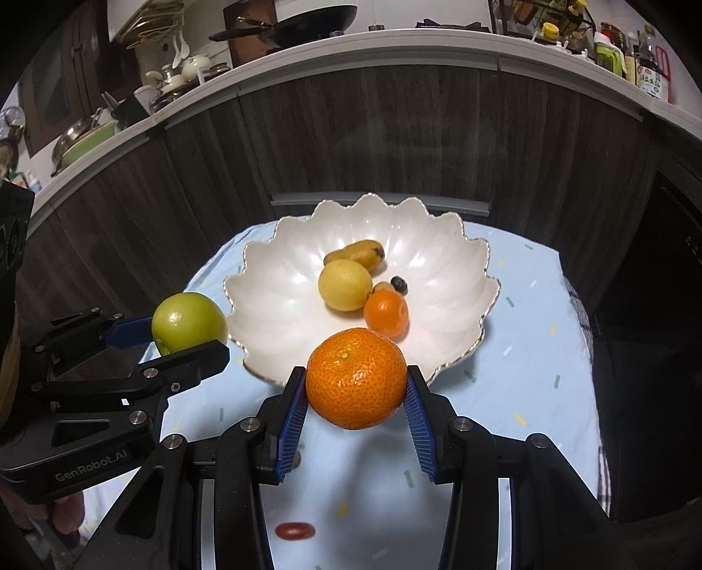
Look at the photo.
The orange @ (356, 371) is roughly 4.0 cm across.
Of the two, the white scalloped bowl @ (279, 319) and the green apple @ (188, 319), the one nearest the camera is the green apple.
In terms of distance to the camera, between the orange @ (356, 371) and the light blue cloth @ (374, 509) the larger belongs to the light blue cloth.
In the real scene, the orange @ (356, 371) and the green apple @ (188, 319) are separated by 9.2 cm, point to point.
